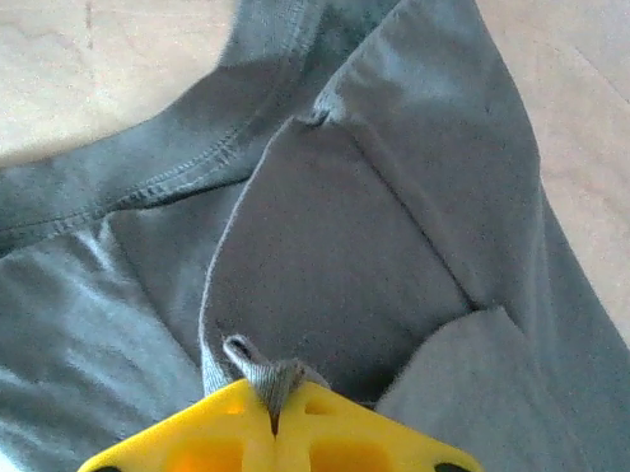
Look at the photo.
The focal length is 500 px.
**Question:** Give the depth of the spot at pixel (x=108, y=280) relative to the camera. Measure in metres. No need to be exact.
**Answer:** About 0.20 metres.

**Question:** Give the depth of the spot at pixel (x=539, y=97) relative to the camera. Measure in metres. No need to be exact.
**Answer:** About 0.25 metres.

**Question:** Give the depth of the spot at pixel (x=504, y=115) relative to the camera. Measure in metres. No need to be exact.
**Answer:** About 0.22 metres.

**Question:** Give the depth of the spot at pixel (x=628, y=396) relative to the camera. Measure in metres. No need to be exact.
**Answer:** About 0.28 metres.

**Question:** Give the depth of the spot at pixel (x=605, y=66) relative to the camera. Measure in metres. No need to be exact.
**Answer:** About 0.26 metres.

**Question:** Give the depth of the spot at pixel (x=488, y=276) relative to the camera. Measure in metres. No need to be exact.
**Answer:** About 0.23 metres.

